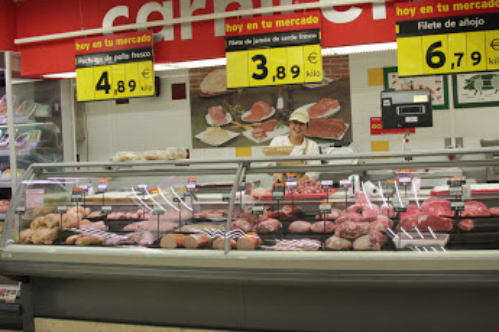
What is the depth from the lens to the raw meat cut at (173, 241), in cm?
410.5
